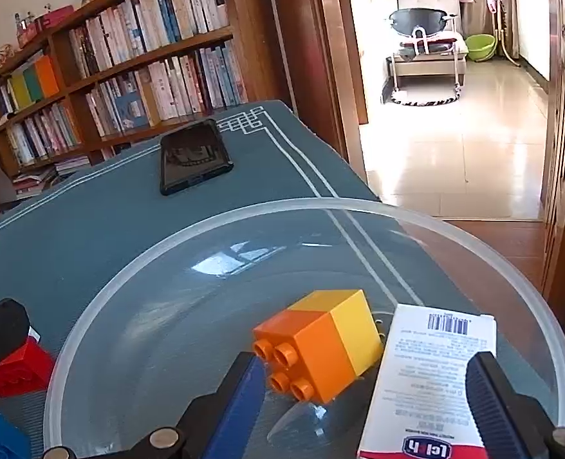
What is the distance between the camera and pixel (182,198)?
About 0.36 meters.

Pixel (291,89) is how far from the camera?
About 1.28 meters.

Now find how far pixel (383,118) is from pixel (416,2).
About 2.08 meters.

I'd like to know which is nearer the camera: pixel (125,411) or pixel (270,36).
Pixel (125,411).

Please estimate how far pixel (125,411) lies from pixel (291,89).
About 1.24 meters.

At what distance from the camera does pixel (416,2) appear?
About 3.61 meters.

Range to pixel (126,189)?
About 0.42 meters.

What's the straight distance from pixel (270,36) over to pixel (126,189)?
About 0.90 meters.

